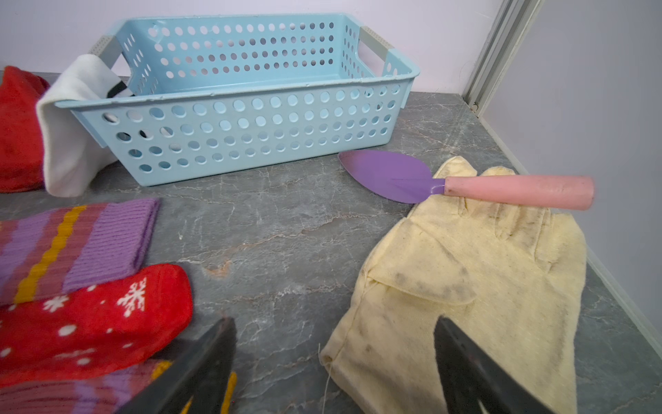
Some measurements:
Identify the one nearer the gripper fingertips: the pink handle or the red snowflake sock seen at 89,322. Reply in plain English. The red snowflake sock is nearer.
fingers to the blue basket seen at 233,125 how far
Reply in plain English. Close to 17.7 centimeters.
If I'm looking through this camera, how far away is the beige glove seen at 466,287? Reply in plain English. It's 16.4 centimeters away.
The gripper tips — how far from the white sock seen at 72,125? Reply in plain English. 23.1 centimeters away.
Whether the beige glove is to the gripper's right. (yes/no) yes
